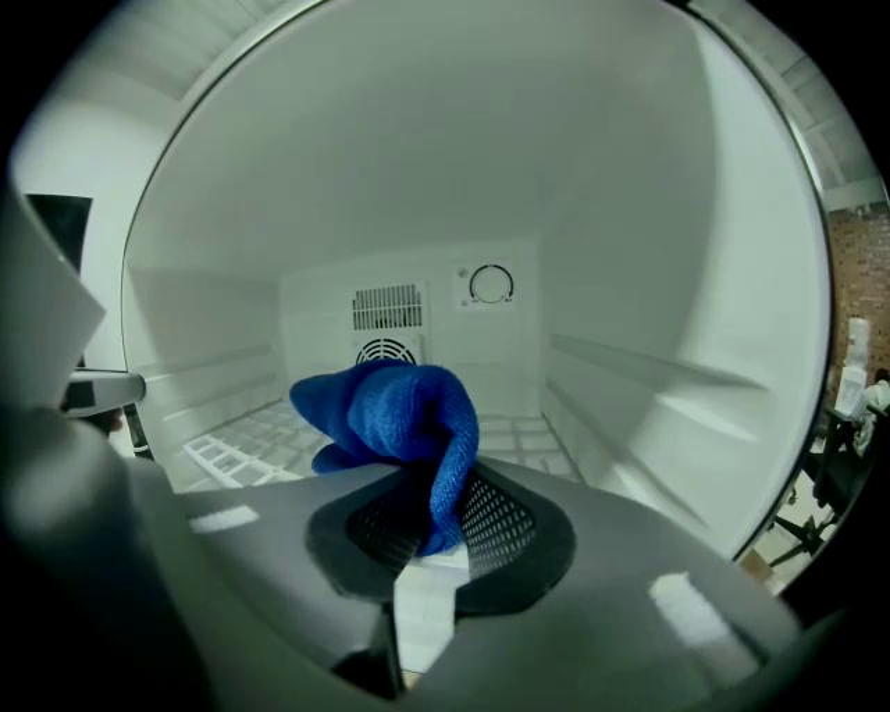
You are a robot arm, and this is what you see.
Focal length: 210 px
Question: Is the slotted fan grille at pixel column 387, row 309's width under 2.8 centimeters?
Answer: No

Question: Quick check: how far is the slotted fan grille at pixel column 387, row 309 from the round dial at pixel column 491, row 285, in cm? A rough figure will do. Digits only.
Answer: 12

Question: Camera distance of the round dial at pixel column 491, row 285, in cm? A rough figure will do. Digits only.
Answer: 21

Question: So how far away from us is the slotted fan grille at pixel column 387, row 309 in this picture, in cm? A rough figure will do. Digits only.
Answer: 24

